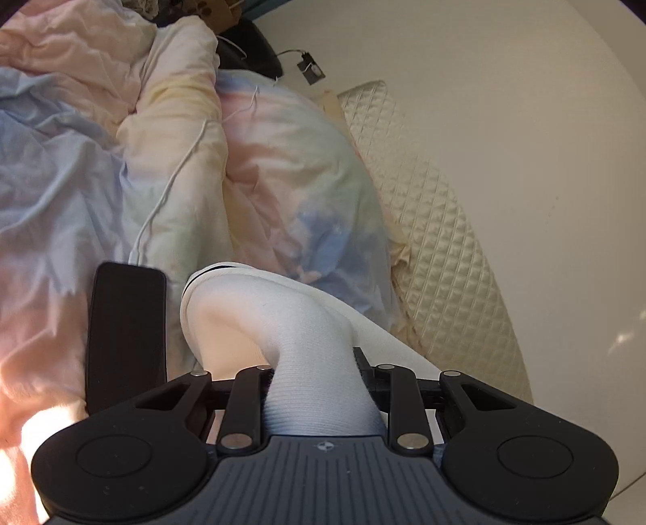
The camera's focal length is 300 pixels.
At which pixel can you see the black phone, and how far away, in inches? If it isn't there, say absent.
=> 127,335, 8.8 in
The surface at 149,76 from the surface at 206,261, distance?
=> 15.8 in
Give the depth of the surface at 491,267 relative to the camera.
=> 40.0 in
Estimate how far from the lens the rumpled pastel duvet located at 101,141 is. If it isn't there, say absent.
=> 10.9 in
